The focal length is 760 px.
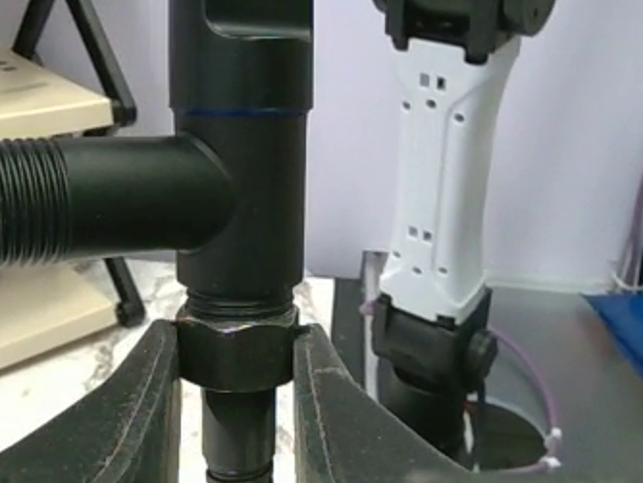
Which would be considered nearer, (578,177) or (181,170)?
(181,170)

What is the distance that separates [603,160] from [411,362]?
1.311ft

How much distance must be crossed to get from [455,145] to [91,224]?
36.0cm

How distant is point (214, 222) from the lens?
0.131 metres

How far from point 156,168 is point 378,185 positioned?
2.452 feet

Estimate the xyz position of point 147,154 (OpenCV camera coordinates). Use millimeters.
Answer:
(-30, -15, 127)

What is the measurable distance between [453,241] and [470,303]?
55mm

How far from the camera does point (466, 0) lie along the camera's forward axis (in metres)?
0.403

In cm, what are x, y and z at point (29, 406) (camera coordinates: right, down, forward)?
(-24.5, 13.9, 61.5)

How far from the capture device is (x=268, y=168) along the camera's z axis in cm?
13.1

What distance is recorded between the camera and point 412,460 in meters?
0.085

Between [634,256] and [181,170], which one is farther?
[634,256]

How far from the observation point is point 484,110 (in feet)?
1.464

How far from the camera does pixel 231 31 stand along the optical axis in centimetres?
12.4

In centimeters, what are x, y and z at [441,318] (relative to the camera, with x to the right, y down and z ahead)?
(8.2, 5.3, 52.3)

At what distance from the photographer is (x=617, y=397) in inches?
27.48

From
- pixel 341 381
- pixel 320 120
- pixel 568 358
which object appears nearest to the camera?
pixel 341 381

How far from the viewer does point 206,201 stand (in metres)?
0.129

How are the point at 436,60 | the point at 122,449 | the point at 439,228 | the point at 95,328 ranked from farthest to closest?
the point at 95,328 > the point at 439,228 > the point at 436,60 > the point at 122,449

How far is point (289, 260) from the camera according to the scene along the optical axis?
0.453 ft

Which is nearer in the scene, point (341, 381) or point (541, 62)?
point (341, 381)
